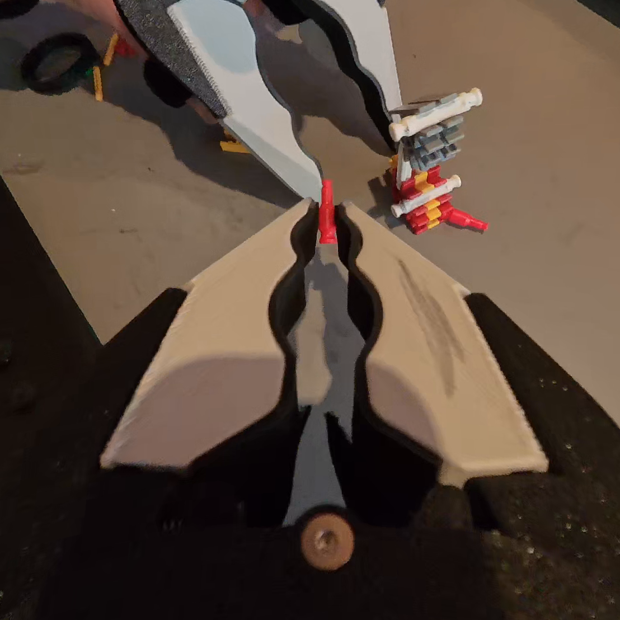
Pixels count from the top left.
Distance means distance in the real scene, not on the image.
The Euclidean distance from the spot at x=53, y=430 to the spot at x=550, y=129 measures 238 millimetres.
The extra depth of the spot at x=494, y=102 over the spot at x=203, y=545 is 165 millimetres.
The segment joining the spot at x=72, y=438 and the spot at x=494, y=102 has a length of 237 millimetres.
